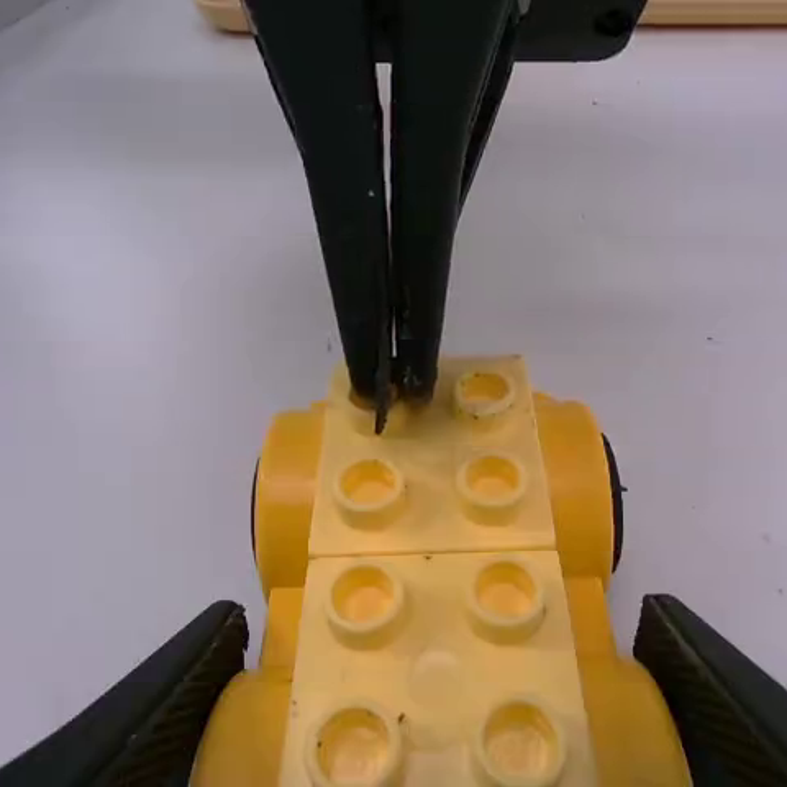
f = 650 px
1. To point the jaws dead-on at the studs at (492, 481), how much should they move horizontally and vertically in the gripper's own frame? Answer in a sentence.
It's 0.006 metres to the right and 0.023 metres up in the gripper's frame.
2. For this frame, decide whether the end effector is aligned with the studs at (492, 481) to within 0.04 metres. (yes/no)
Yes.
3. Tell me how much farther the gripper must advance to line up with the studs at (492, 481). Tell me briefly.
Still 0.006 metres.
